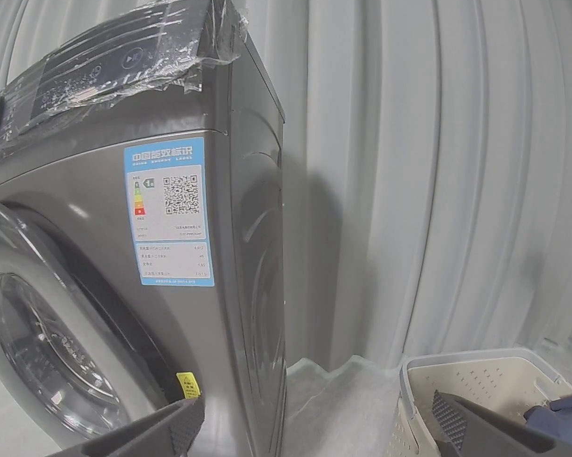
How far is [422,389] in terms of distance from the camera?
1.342ft

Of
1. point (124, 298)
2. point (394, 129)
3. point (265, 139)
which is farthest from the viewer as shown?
point (394, 129)

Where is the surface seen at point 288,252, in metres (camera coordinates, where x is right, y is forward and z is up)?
(0.007, 0.739, -0.072)

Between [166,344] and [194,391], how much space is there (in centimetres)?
6.2

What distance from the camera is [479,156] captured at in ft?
1.979

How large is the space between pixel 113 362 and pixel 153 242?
10.7cm

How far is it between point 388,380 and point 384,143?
2.702 ft

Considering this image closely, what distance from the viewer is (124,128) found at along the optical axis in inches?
6.51

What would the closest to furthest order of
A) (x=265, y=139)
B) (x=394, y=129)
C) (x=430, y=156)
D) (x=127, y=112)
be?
(x=127, y=112) → (x=265, y=139) → (x=430, y=156) → (x=394, y=129)

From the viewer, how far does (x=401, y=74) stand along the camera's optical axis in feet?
2.103

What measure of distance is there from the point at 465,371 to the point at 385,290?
0.383 m

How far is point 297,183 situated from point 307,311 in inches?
17.14

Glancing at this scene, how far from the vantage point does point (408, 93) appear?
0.637 metres

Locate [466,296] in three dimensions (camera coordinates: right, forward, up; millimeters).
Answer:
(686, 756, -236)

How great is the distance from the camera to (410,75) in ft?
2.041

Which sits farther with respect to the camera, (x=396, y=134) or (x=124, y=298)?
(x=396, y=134)

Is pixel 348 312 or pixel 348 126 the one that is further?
pixel 348 312

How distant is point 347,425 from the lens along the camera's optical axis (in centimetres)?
56.0

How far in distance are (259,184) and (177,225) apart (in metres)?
0.143

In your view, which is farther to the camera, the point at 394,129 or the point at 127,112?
the point at 394,129

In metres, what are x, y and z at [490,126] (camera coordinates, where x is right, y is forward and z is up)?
(0.678, 0.656, 0.388)

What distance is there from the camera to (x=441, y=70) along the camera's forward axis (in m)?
0.644

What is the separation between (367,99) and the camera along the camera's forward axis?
0.655m
